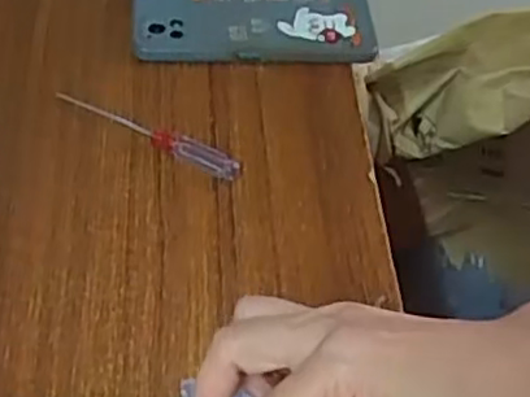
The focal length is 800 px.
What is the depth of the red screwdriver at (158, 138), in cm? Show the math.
Edges: (64, 93), (237, 179)
Real size across the line of sight ≈ 11.7 cm
Apparent size = sqrt((237 - 64)^2 + (179 - 93)^2) = 193 px
Distance from the camera = focal length * real size / apparent size = 800 * 11.7 / 193 = 48.5 cm
